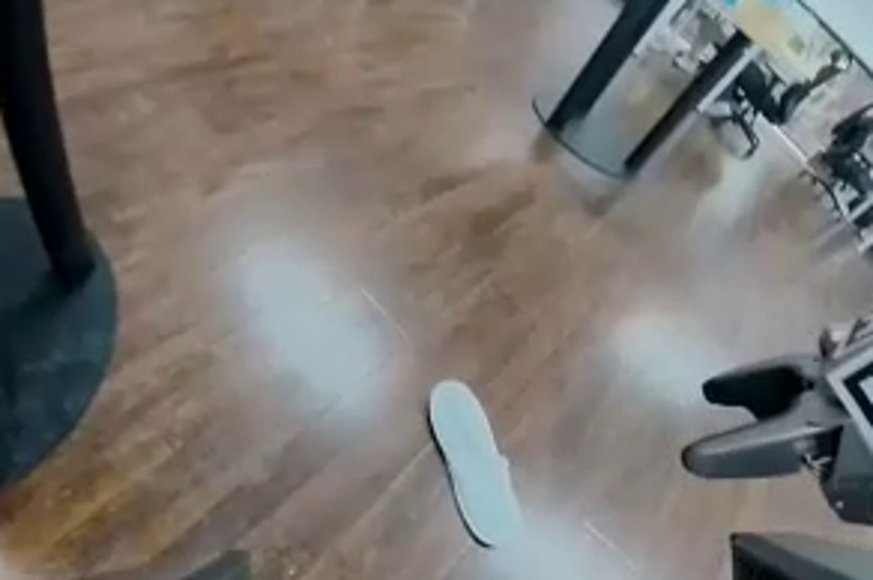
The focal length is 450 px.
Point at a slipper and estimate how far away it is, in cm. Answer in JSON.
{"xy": [470, 464], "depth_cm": 82.5}
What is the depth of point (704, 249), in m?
1.882
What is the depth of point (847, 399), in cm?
22.4
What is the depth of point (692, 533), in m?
1.005
